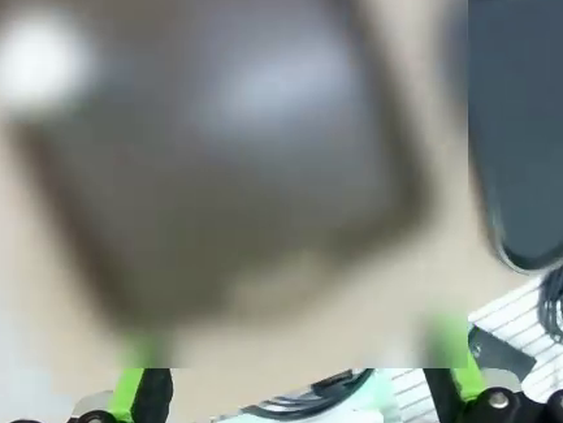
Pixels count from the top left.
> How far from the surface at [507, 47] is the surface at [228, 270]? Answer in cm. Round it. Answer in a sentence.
The distance is about 30 centimetres.
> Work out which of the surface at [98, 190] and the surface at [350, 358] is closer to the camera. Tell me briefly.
Going with the surface at [98, 190].
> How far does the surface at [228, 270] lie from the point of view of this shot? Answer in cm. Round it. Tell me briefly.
Around 38 centimetres.
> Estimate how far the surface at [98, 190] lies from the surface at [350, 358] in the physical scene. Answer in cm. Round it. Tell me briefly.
Just about 26 centimetres.
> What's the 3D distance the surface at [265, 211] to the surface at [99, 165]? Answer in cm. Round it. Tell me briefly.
Somewhere around 13 centimetres.
